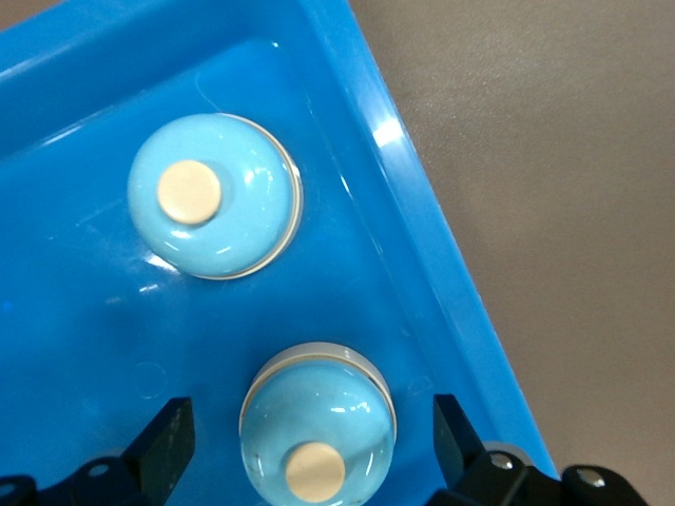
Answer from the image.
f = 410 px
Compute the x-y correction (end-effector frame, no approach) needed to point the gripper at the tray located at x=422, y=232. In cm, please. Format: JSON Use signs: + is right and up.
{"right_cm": 3.9, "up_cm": 7.0}
